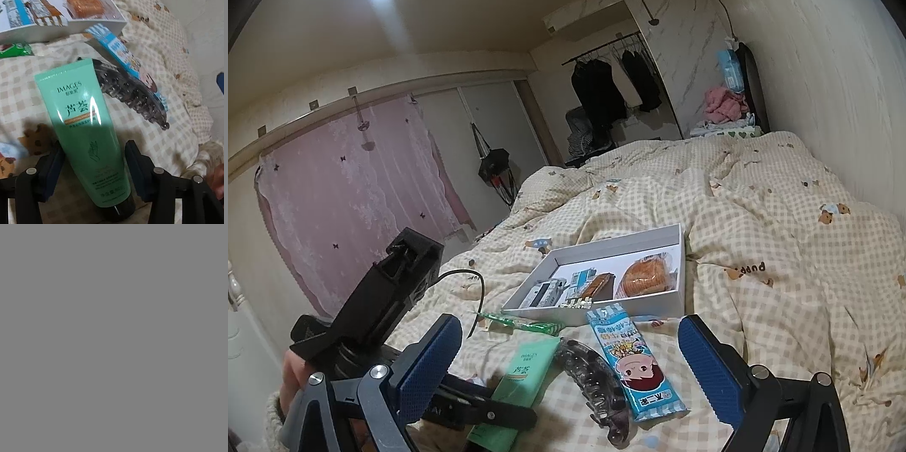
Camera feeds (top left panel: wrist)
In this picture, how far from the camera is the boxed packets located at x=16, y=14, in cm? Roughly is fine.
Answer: 16 centimetres
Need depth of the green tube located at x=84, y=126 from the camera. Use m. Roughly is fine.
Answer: 0.10 metres
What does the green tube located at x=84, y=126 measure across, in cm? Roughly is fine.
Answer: 4 centimetres
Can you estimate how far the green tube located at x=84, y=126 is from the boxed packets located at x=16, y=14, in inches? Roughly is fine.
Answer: 8 inches
